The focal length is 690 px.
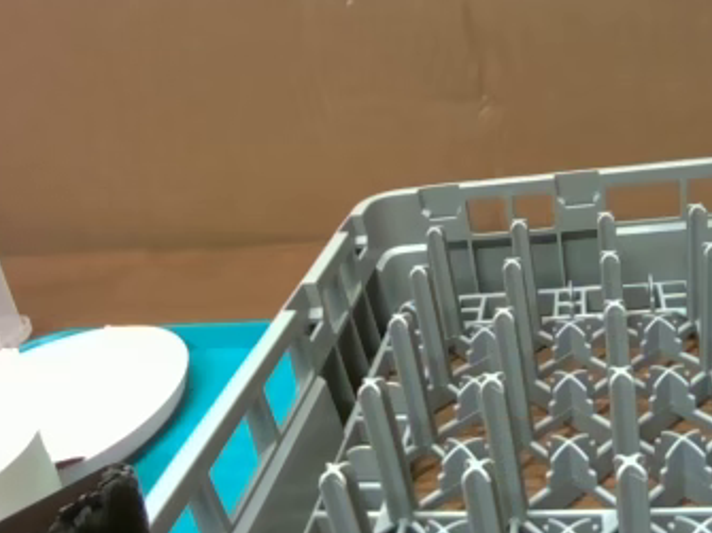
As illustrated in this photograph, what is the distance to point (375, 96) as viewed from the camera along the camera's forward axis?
62.2 cm

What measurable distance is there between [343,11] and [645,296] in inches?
13.71

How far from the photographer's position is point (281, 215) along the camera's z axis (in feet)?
2.384

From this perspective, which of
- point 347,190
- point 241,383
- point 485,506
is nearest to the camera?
point 485,506

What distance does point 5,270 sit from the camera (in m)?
0.863

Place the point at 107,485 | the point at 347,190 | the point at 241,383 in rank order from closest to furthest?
the point at 107,485, the point at 241,383, the point at 347,190

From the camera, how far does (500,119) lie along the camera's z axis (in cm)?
58.5

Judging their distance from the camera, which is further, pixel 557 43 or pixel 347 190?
pixel 347 190

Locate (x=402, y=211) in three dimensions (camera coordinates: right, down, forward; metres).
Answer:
(0.034, -0.039, 0.486)

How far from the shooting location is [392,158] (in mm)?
645

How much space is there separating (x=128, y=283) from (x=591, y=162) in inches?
18.34

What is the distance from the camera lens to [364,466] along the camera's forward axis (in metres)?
0.369

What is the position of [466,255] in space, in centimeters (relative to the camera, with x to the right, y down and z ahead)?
(8.1, -0.8, 49.2)

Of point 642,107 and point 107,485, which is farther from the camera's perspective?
point 642,107

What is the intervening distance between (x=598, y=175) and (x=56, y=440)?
39.1 centimetres

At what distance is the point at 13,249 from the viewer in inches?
36.19

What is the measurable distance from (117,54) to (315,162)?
22.0 cm

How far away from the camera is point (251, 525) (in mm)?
291

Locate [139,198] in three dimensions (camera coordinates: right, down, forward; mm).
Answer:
(-229, -74, 792)

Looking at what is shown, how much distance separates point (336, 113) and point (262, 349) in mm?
362

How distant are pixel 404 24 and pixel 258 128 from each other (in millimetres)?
186

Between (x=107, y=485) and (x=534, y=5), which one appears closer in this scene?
(x=107, y=485)

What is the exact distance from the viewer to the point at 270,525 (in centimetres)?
30.6
